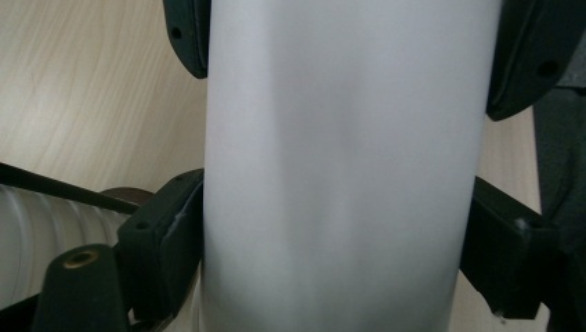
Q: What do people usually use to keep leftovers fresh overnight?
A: A refrigerator
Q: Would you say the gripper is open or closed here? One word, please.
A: Open
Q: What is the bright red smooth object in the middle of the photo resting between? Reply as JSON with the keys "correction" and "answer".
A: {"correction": "The smooth object in the middle is white, not bright red.", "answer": "It is between dark gripper parts on its left and right."}
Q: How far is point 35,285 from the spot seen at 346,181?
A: It comes to 12.1 cm.
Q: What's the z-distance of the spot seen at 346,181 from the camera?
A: That's 5.4 cm.
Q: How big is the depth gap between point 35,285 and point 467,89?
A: Around 5.2 cm, I think.
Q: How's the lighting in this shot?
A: Rather dim and soft
